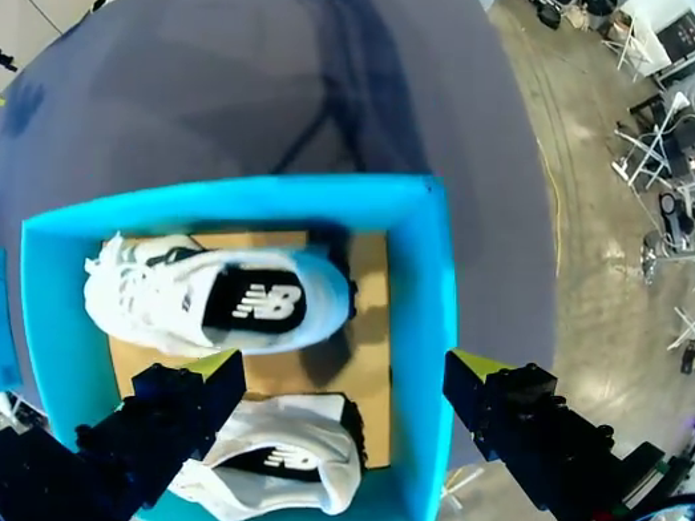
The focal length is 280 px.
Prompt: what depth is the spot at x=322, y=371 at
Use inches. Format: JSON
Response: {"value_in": 10.8}

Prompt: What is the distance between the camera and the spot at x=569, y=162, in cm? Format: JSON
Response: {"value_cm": 116.6}

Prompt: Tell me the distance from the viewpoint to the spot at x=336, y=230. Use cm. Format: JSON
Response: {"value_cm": 27.7}

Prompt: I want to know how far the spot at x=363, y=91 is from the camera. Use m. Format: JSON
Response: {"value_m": 0.293}

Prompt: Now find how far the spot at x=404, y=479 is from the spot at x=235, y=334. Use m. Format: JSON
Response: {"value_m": 0.213}

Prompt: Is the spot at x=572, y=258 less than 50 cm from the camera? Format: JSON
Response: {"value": false}

